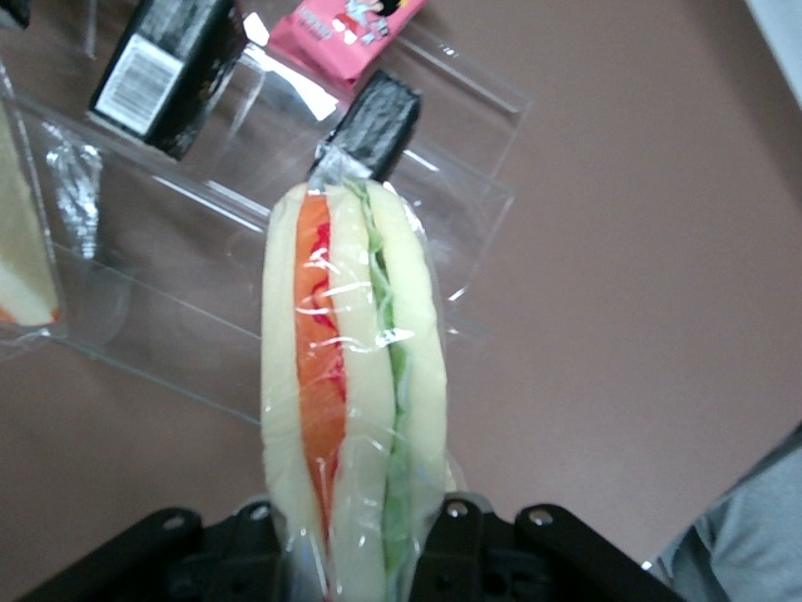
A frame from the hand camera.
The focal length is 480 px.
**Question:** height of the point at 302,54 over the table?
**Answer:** 57 mm

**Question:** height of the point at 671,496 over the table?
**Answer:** 0 mm

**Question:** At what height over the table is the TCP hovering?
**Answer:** 202 mm

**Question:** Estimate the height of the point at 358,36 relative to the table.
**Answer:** 67 mm

